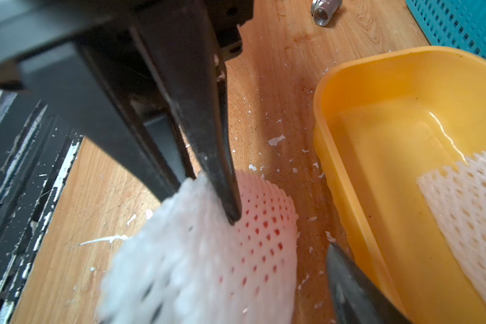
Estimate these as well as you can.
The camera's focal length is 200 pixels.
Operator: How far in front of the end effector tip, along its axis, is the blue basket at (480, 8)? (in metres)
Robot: 0.162 m
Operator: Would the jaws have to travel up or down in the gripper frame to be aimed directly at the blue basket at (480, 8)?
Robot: Up
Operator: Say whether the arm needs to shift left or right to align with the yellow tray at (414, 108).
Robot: Right
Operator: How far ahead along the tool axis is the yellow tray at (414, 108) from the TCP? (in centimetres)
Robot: 15.8 cm
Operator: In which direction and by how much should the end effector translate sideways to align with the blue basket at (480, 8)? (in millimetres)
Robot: 212 mm right
